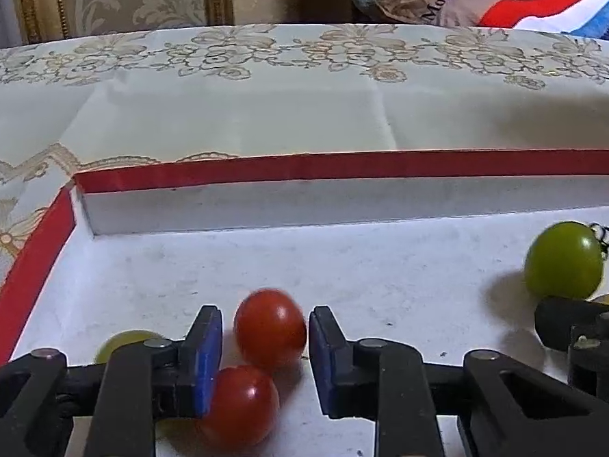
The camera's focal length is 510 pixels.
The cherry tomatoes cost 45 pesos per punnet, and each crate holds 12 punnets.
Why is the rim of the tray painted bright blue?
The rim of the tray isn't blue; it is red.

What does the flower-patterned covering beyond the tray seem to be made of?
Fabric or a cloth-like material

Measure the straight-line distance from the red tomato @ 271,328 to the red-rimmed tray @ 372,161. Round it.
4 inches

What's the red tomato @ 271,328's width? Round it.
1 inch

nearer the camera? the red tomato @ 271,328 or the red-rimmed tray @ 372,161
the red tomato

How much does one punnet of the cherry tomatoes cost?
45 pesos

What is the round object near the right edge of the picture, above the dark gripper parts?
It is a round green fruit that looks like an unripe tomato.

